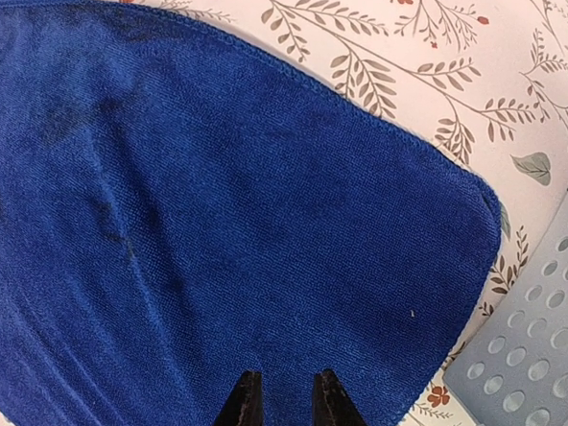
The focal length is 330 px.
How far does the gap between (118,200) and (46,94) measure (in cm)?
7.9

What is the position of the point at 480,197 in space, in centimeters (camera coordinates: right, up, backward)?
(9.3, 0.8, -13.6)

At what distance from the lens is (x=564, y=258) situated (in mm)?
112

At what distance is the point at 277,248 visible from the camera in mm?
138

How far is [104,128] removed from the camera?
0.137m

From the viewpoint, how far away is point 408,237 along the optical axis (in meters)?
0.139

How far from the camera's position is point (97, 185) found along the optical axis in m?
0.137

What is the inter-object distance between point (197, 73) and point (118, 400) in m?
0.169

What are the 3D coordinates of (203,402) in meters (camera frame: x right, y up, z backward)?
(-0.039, -0.092, -0.138)

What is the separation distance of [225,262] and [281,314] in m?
0.033

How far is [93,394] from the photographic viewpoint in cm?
13.7

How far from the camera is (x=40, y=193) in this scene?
0.449ft

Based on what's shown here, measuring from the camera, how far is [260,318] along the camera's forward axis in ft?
0.453

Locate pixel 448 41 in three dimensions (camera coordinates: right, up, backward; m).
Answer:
(0.086, 0.090, -0.141)

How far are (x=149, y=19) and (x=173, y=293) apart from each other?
13.6 centimetres

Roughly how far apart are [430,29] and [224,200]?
0.447 feet

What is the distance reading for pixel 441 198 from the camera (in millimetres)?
138

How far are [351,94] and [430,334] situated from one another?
119 millimetres
